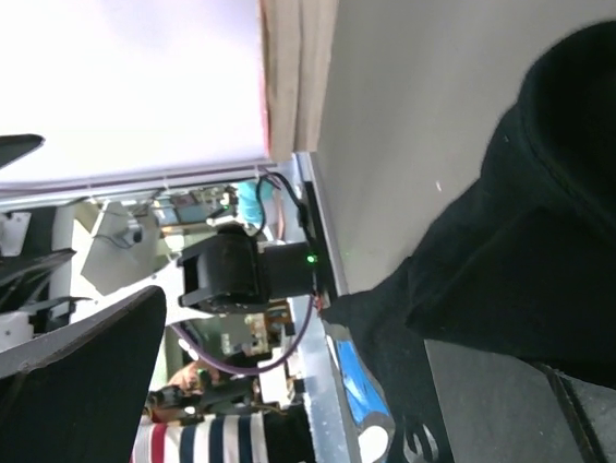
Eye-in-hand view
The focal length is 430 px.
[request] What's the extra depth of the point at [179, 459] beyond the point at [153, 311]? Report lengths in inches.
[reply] It's 38.7 inches farther away.
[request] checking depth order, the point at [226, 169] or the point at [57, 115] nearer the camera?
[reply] That would be the point at [57, 115].
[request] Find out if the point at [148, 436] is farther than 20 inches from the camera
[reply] Yep
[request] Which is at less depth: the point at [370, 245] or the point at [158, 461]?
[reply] The point at [370, 245] is nearer the lens.
